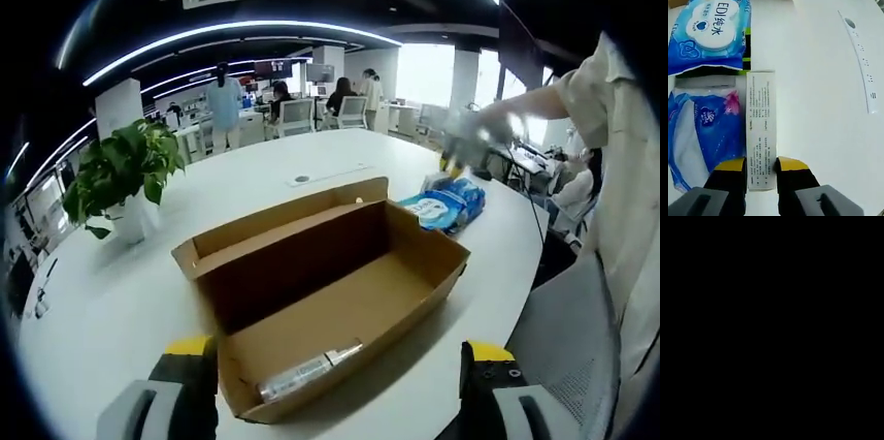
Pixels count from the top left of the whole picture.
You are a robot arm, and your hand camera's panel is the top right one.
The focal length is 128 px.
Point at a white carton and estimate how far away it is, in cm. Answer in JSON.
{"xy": [761, 132], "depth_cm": 11.3}
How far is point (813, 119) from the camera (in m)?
0.18
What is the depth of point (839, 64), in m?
0.21
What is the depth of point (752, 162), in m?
0.11
